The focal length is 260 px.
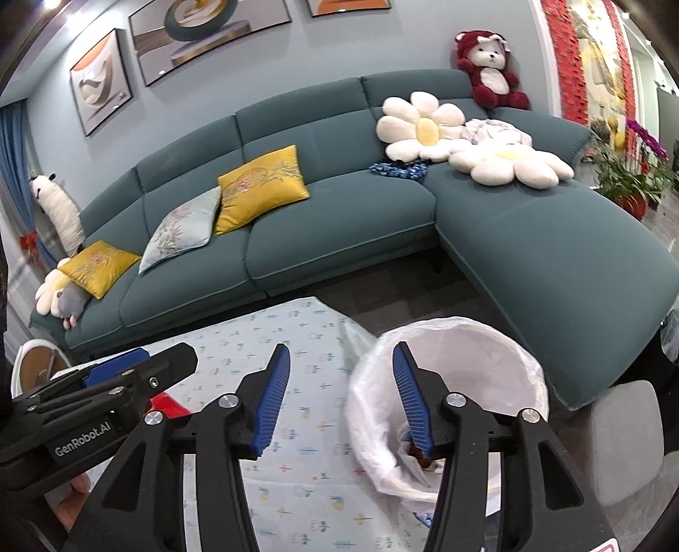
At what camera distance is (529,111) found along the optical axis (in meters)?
1.031

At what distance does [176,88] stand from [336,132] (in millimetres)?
1049

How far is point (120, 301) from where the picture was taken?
0.918 metres

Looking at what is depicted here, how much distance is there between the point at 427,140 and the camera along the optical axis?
45.05 inches

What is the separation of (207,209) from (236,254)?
1.178 ft

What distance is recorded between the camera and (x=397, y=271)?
1.192 metres

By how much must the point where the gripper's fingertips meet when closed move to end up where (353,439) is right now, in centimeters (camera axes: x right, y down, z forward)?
(1.3, 13.8, 13.4)

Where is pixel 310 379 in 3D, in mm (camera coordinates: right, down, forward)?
(-46, 141, 376)

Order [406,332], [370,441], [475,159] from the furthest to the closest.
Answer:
[475,159] → [406,332] → [370,441]

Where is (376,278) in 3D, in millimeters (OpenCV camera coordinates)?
(160, -32, 1194)

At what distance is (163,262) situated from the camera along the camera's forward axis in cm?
96.4

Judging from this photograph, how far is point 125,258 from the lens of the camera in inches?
46.05

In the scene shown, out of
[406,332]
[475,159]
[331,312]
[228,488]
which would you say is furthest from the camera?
[475,159]

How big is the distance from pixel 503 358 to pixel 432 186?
76.4 centimetres

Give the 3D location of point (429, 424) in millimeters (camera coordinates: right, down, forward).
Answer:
(28, 44, 72)

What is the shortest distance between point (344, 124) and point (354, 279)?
0.813m

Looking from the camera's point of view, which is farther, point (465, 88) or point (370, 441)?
point (465, 88)

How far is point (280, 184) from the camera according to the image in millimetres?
981

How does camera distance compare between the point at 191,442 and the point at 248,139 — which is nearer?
the point at 191,442

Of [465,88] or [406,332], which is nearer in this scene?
[406,332]

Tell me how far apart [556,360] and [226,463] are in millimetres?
558

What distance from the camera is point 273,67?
3.515ft

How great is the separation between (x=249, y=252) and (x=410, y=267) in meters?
0.713

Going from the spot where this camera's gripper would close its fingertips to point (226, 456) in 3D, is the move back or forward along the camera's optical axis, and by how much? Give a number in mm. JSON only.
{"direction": "back", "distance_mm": 73}

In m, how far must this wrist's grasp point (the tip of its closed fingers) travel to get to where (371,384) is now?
0.216

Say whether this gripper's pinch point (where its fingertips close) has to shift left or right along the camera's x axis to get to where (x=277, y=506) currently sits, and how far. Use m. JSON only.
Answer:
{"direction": "left", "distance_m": 0.080}

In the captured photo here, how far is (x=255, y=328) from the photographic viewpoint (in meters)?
0.491
